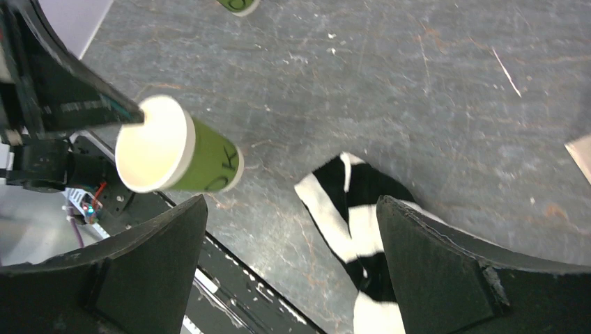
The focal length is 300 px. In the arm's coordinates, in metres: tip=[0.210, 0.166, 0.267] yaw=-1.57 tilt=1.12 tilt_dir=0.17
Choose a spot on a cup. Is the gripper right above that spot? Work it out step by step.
Cup: at (159, 161)
Going straight down, the gripper lands at: (357, 217)
Gap right in the picture ≈ -0.172 m
Gap up in the picture ≈ 0.053 m
Picture right, in the arm's axes = (cos(yaw), sin(yaw)) = (cos(-1.57), sin(-1.57)) = (0.001, -1.000)
Picture up, in the arm's axes = (-sin(yaw), cos(yaw)) = (1.000, 0.001)
Move = gap right × picture right + gap up × picture up = -0.172 × (0.001, -1.000) + 0.053 × (1.000, 0.001) = (0.053, 0.172) m
Target = tip + move = (0.210, 0.166) + (0.053, 0.172) = (0.263, 0.338) m
Length of the move = √(0.053² + 0.172²) = 0.180 m
Lined up (within 0.02 m)? 0.180 ≥ 0.02, so no
